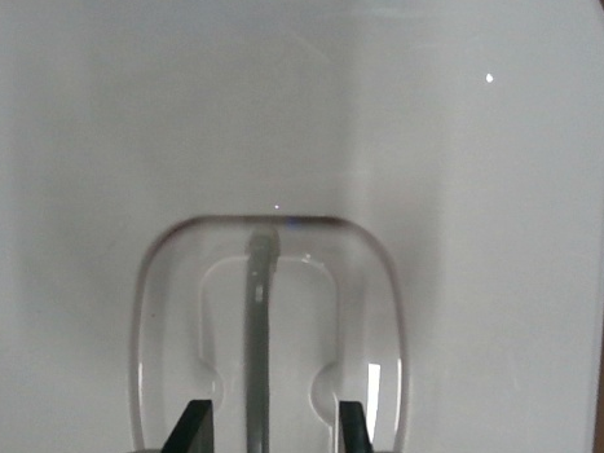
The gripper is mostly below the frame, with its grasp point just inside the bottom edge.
By how much should the gripper move forward to bring its tips level with the thin grey handle at (260, 330)? Use a full sentence.
Answer:
Looking down the gripper's axis, the fingertips are behind the thin grey handle at (260, 330) by 29 millimeters.
From the hand camera, give the thin grey handle at (260, 330)'s vertical offset from the gripper centerline. Use a full sentence.
Answer:
In the eye-in-hand camera, the up/down gap between the gripper's aim and the thin grey handle at (260, 330) is 32 millimeters up.
Exercise: find the lateral displacement from the fingertips to the thin grey handle at (260, 330). Use a full sentence.
Answer:
Lining my fingers up with the thin grey handle at (260, 330) takes a sideways move of 7 millimeters left.
